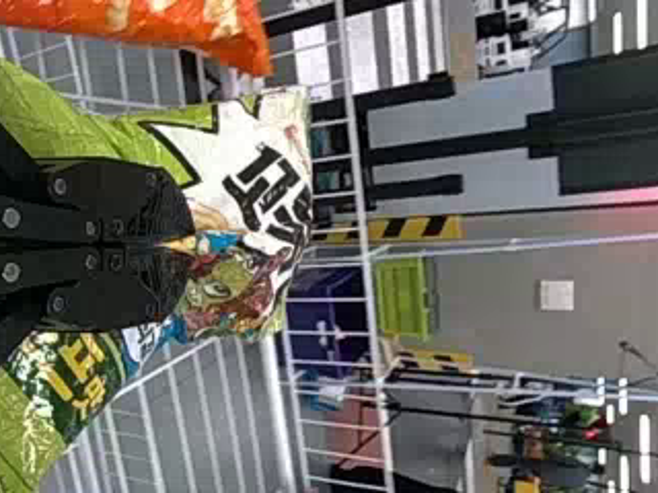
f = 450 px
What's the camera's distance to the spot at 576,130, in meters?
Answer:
1.020 m
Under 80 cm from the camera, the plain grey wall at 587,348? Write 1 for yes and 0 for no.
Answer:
0
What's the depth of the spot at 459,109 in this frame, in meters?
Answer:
1.790 m
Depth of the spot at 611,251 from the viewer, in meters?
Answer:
1.696 m
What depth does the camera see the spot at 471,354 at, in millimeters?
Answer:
1975 mm
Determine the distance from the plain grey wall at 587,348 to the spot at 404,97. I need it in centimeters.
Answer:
125.1 cm
